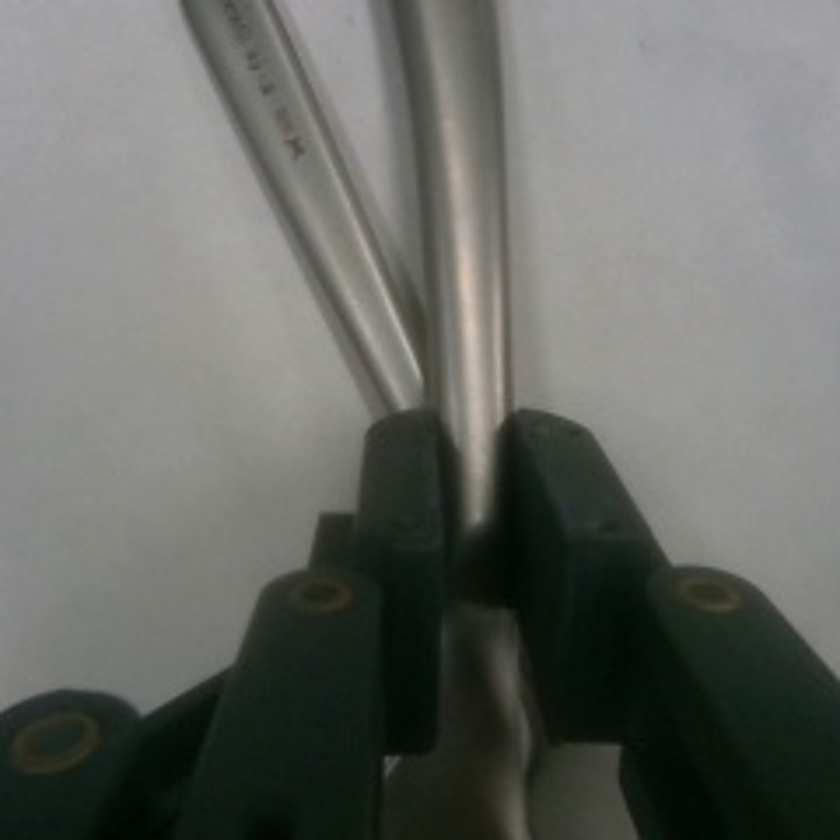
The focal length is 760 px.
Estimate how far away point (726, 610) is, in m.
0.067
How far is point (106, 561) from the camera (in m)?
0.113
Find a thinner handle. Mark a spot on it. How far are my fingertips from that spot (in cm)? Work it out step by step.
Where the fingertips would meet: pixel (464, 478), depth ≈ 11.2 cm
Thinner handle: pixel (309, 187), depth ≈ 11.8 cm
Ahead = object depth − fingertip depth = 11.8 − 11.2 = 0.6 cm
Right of the fingertips ≈ -2.4 cm
Down from the fingertips ≈ -4.5 cm
Distance = √(ahead² + right² + down²) = √(0.6² + (-2.4)² + (-4.5)²) = 5.1 cm
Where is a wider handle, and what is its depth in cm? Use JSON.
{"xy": [460, 264], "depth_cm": 9.7}
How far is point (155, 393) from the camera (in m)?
0.115
